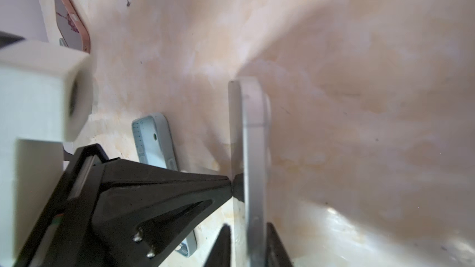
Forward distance along the tool axis, fingertips to the bare phone seen at (73, 31)?
Answer: approximately 287 millimetres
Camera view: the bare phone seen at (73, 31) left or right of the gripper?
Answer: left
The bare phone seen at (73, 31): how far above or below the gripper axis, as the wrist camera sees it?
Answer: up by 86 millimetres
